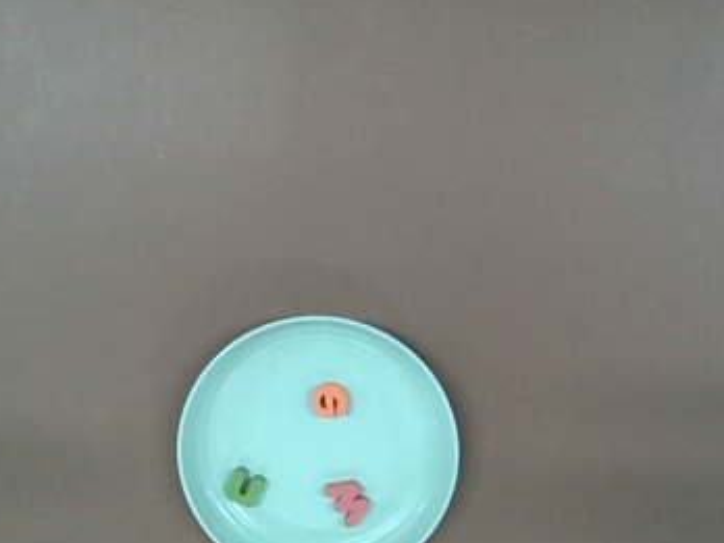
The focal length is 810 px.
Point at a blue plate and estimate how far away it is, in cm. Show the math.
Pixel: (263, 448)
Edges: (177, 451), (458, 451)
Apparent size = 458 − 177 = 281 px
True size ≈ 19.9 cm
Depth = focal length × true size ÷ apparent size = 810 × 19.9 ÷ 281 = 57.4 cm
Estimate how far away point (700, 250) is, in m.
0.56
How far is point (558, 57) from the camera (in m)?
0.55
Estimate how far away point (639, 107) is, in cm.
54.9
